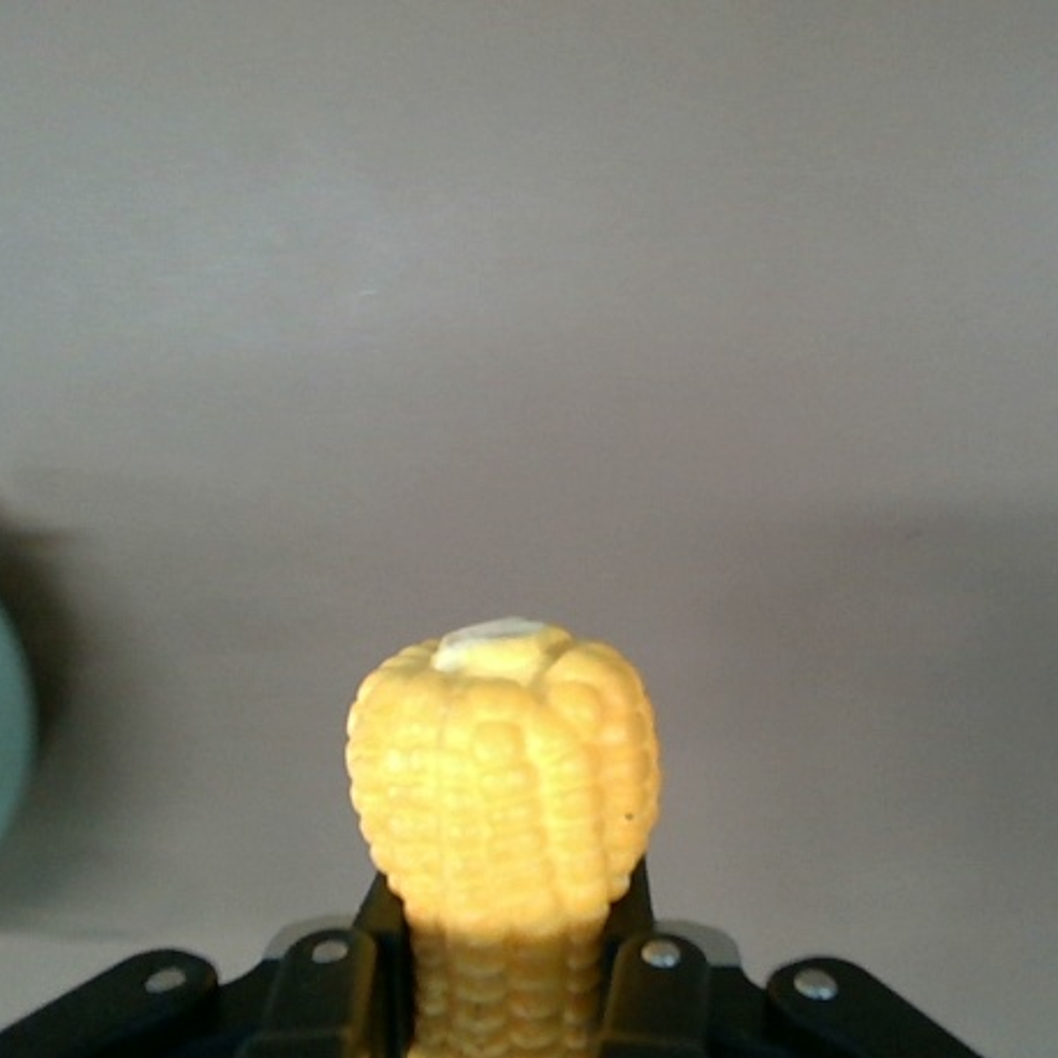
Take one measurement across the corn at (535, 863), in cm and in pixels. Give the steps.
Actual size ~ 3.7 cm
Edges: (383, 870), (637, 859)
Apparent size = sqrt((637 - 383)**2 + (870 - 859)**2) = 254 px
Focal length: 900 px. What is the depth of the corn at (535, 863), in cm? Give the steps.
Depth = focal length * actual size / apparent size = 900 * 3.7 / 254 = 13.1 cm
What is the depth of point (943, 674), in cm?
43.1
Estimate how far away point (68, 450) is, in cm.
44.7
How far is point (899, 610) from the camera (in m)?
0.426
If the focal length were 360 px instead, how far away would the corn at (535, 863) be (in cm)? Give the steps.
Depth = focal length * actual size / apparent size = 360 * 3.7 / 254 = 5.2 cm
